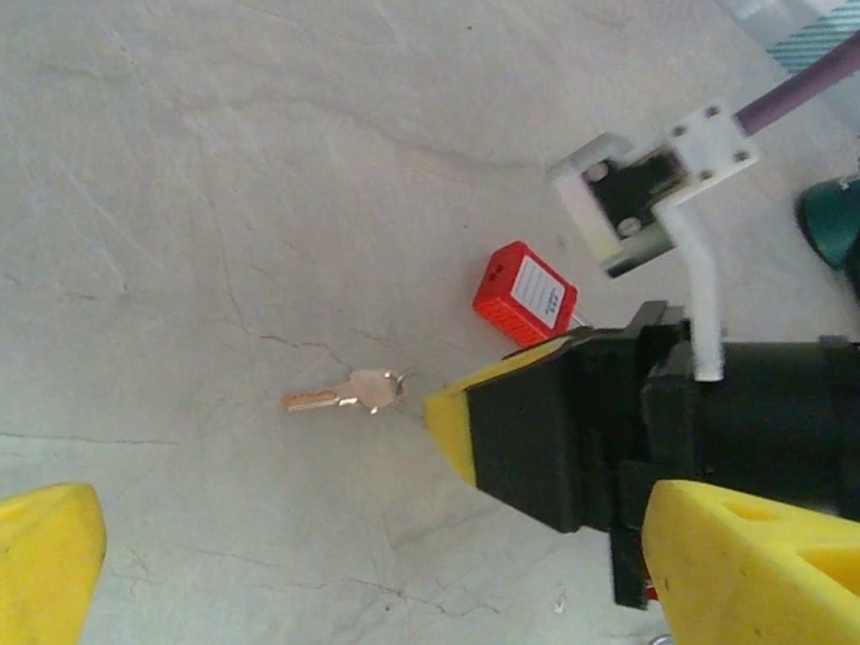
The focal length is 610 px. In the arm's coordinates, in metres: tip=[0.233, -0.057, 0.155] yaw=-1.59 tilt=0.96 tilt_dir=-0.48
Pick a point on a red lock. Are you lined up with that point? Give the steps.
Red lock: at (527, 301)
Where the gripper would land if lowered vertically: (150, 519)
Error right in the picture: about 0.160 m
Error up in the picture: about 0.098 m
Picture right, in the arm's axes = (cos(yaw), sin(yaw)) = (cos(-1.59), sin(-1.59)) = (-0.019, -1.000)
Picture up, in the arm's axes = (-sin(yaw), cos(yaw)) = (1.000, -0.019)
Move = error right * picture right + error up * picture up = 0.160 * (-0.019, -1.000) + 0.098 * (1.000, -0.019) = (0.095, -0.162) m
Goal = tip + move = (0.233, -0.057) + (0.095, -0.162) = (0.328, -0.219) m
Length of the move = sqrt(0.095^2 + (-0.162)^2) = 0.188 m
Lined up (within 0.02 m)? 0.188 >= 0.02, so no
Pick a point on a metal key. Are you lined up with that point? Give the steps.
Metal key: at (374, 390)
Where the gripper would land if lowered vertically: (150, 519)
Error right in the picture: about 0.087 m
Error up in the picture: about 0.052 m
Picture right, in the arm's axes = (cos(yaw), sin(yaw)) = (cos(-1.59), sin(-1.59)) = (-0.019, -1.000)
Picture up, in the arm's axes = (-sin(yaw), cos(yaw)) = (1.000, -0.019)
Move = error right * picture right + error up * picture up = 0.087 * (-0.019, -1.000) + 0.052 * (1.000, -0.019) = (0.050, -0.088) m
Goal = tip + move = (0.233, -0.057) + (0.050, -0.088) = (0.283, -0.145) m
Length of the move = sqrt(0.050^2 + (-0.088)^2) = 0.101 m
Lined up (within 0.02 m)? 0.101 >= 0.02, so no
